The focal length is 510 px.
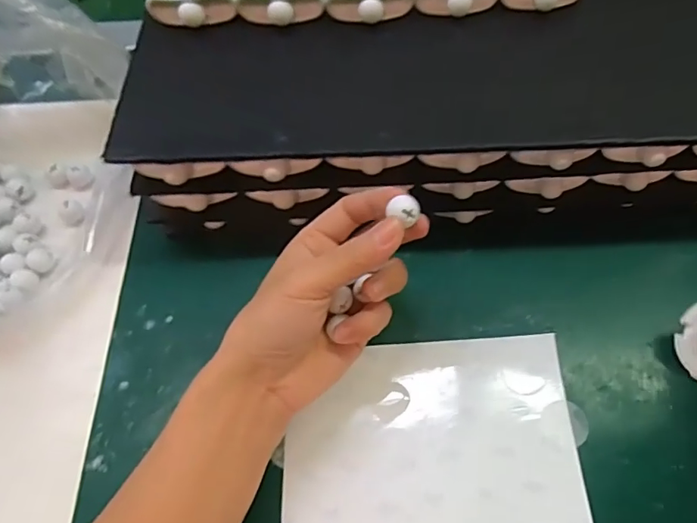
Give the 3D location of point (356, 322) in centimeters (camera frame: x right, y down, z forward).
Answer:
(0.5, 3.3, 27.7)

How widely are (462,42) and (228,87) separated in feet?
0.55

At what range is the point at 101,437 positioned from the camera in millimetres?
328

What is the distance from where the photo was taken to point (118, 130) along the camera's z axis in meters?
0.35

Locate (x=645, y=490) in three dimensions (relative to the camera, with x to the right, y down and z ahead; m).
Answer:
(0.172, 0.132, 0.266)

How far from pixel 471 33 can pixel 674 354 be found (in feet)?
0.86

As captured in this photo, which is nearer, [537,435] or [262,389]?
[262,389]

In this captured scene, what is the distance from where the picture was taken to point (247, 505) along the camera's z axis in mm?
267

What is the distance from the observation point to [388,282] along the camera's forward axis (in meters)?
0.28

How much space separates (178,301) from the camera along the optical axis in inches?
14.94

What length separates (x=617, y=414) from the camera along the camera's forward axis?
291 millimetres

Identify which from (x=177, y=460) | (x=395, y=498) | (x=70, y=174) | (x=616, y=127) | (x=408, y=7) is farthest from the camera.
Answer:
(x=616, y=127)

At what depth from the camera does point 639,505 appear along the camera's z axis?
26.1 centimetres

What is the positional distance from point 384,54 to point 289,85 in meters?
0.07

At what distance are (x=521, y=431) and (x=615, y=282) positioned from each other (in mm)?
132

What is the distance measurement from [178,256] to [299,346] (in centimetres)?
17.6

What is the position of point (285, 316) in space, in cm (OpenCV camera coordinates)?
(-2.9, 2.8, 25.4)

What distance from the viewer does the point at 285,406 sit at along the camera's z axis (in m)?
0.27

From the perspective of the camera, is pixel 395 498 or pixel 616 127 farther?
pixel 616 127

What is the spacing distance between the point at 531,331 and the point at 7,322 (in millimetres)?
349

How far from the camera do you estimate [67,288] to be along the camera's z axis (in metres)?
0.38

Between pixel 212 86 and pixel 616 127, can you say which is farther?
pixel 616 127

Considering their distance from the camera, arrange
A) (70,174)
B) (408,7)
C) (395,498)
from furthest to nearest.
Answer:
(70,174), (408,7), (395,498)
